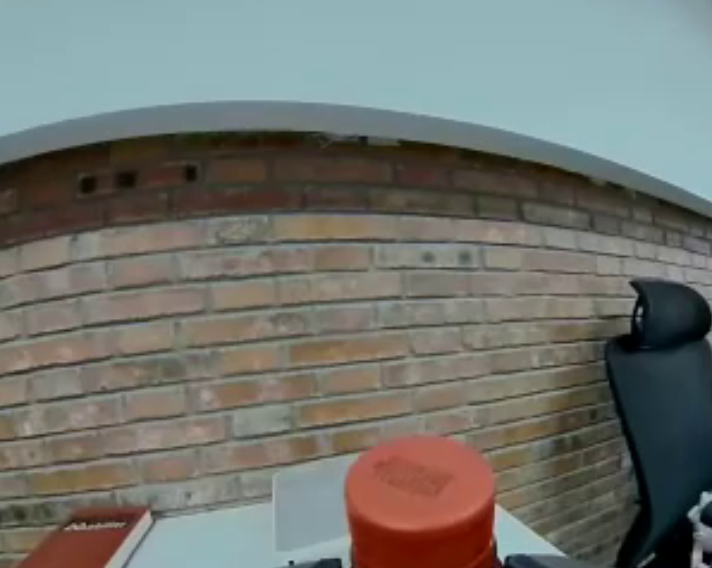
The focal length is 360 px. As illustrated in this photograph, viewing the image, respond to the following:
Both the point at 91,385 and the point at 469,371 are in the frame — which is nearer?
the point at 91,385

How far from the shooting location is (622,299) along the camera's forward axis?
842mm

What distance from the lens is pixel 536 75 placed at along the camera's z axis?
2.205 ft

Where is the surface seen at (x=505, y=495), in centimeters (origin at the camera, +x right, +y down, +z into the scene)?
(34.6, 48.6, 69.2)

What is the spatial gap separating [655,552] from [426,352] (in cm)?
76.1

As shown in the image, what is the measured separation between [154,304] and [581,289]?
92.8 cm

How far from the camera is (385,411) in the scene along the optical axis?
0.661m

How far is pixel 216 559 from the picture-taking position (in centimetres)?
41.6

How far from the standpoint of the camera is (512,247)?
77.2 centimetres

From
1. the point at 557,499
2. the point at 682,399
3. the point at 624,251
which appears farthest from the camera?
the point at 624,251

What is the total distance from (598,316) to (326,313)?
69.5 centimetres

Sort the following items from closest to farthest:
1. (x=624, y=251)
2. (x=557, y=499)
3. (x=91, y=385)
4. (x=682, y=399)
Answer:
(x=91, y=385)
(x=682, y=399)
(x=557, y=499)
(x=624, y=251)

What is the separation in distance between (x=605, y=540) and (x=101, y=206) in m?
1.521

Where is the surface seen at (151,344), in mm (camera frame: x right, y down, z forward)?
(-352, 88, 591)

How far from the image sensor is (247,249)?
0.649 meters

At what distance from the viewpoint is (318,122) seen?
0.626 metres

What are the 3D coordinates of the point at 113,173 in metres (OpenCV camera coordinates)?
(-0.426, -0.213, 0.614)

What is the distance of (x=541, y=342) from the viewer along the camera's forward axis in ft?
2.497

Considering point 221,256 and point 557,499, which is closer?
point 221,256

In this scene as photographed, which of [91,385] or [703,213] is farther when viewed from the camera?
[703,213]

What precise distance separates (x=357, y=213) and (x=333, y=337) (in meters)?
0.237

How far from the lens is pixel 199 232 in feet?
2.083

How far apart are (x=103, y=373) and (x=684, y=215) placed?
5.378 feet
